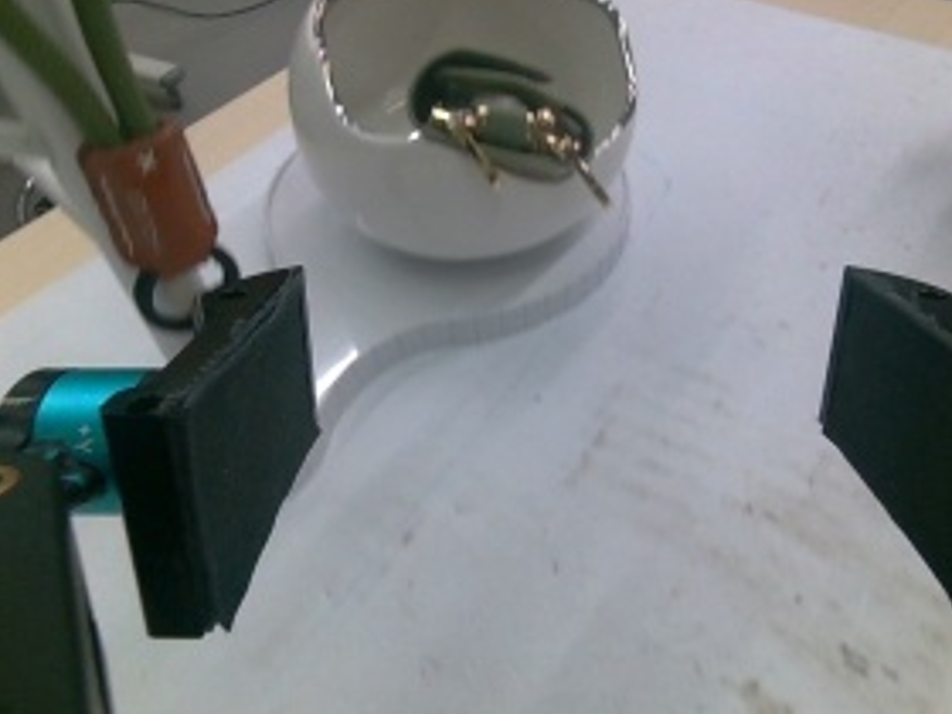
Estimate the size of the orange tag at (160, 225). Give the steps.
Real size ≈ 3.4 cm
Opposite edges: (130, 144), (179, 275)
Apparent size = sqrt((179 - 130)^2 + (275 - 144)^2) = 140 px
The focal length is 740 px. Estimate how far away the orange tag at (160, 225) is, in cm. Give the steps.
Depth = focal length * real size / apparent size = 740 * 3.4 / 140 = 18.0 cm
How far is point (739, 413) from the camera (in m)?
0.271
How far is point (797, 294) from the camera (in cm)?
31.2
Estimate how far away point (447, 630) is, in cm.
21.9
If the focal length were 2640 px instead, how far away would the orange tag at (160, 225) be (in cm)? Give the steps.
Depth = focal length * real size / apparent size = 2640 * 3.4 / 140 = 64.1 cm
